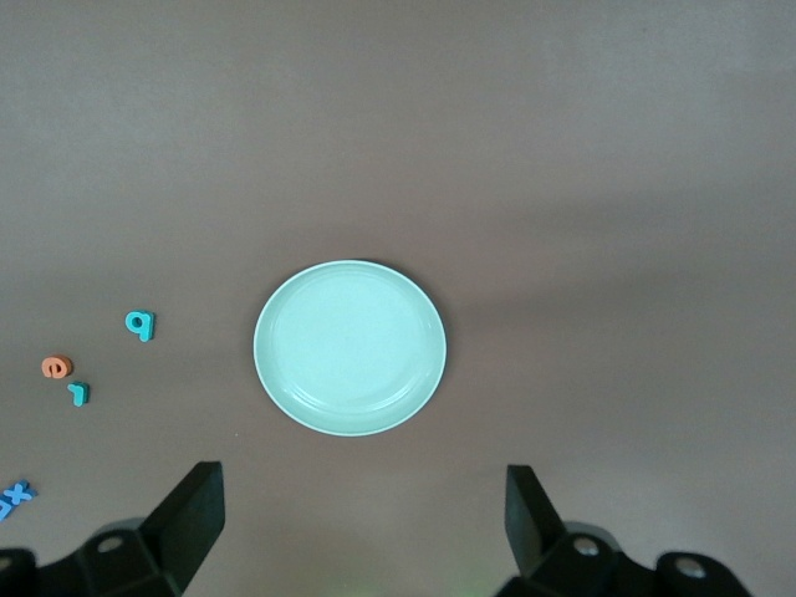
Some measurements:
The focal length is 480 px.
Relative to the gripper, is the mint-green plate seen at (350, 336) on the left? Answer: yes
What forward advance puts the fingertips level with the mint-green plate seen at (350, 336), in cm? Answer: The along-axis distance from the fingertips to the mint-green plate seen at (350, 336) works out to 35.3 centimeters.
